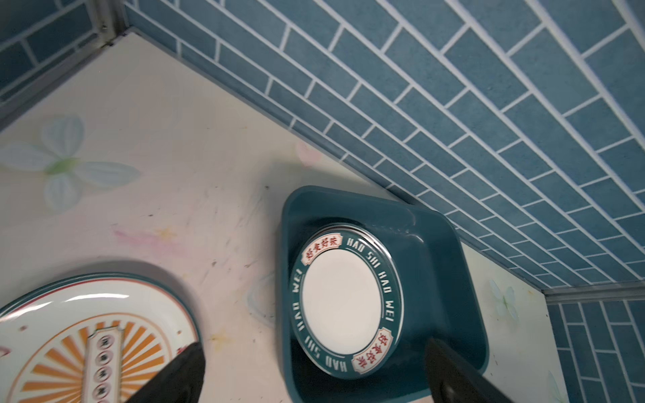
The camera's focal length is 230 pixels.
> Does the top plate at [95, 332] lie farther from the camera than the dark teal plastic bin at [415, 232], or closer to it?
Closer.
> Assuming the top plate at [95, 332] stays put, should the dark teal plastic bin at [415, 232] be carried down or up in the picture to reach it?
Down.
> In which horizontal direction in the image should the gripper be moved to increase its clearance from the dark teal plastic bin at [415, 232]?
Left.
